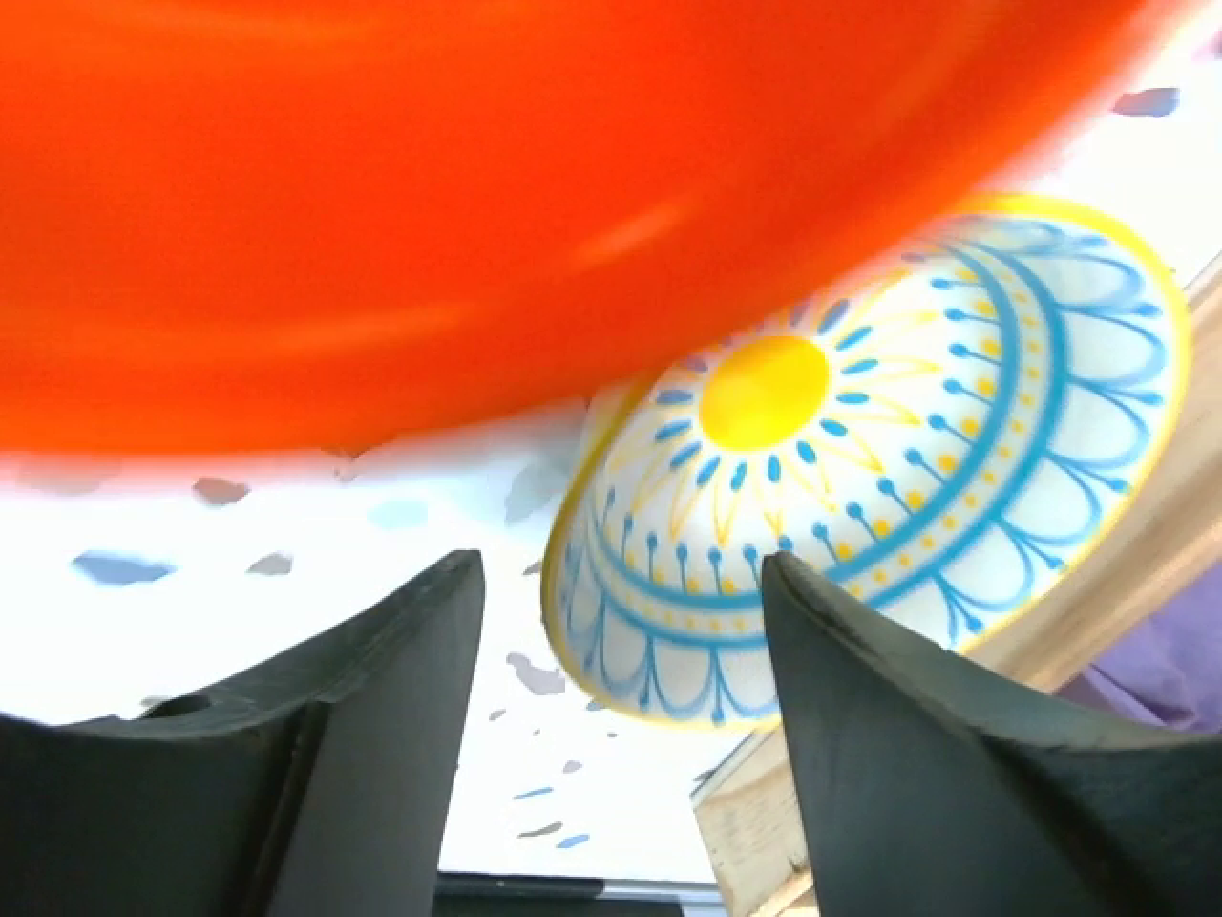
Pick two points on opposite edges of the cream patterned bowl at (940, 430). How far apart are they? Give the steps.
Physical size ≈ 11.6 cm
Opposite edges: (550, 641), (1184, 315)
Size in the image = √((1184 − 550)² + (641 − 315)²) = 713 px
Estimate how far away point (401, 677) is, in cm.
9.5
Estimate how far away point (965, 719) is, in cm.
6.4
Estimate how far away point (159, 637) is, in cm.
17.8
